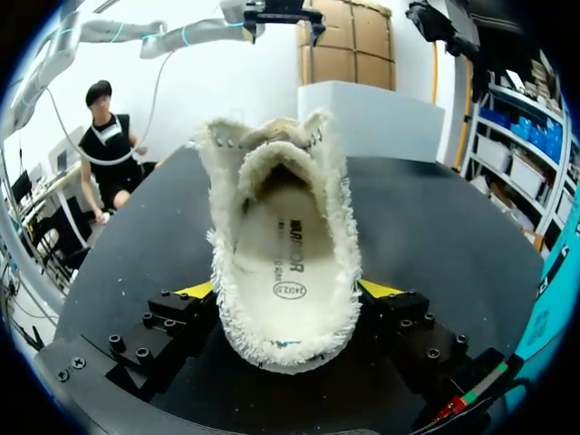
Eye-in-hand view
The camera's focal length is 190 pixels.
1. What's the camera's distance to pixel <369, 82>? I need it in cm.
114.2
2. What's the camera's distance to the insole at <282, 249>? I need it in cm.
12.0
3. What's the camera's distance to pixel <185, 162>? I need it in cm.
35.0
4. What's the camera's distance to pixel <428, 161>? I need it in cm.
35.8
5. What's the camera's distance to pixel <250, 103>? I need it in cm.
127.4
